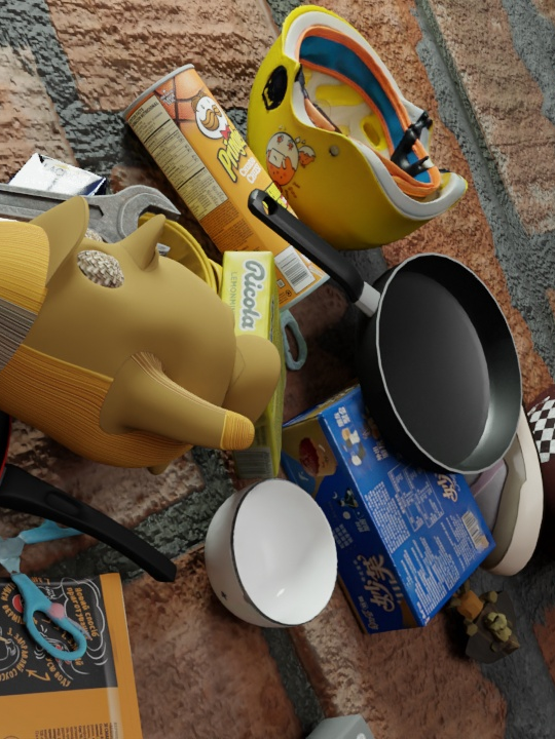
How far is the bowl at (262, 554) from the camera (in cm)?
73.9
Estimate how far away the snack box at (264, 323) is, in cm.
74.0
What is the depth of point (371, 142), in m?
0.840
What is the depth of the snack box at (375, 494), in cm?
86.5
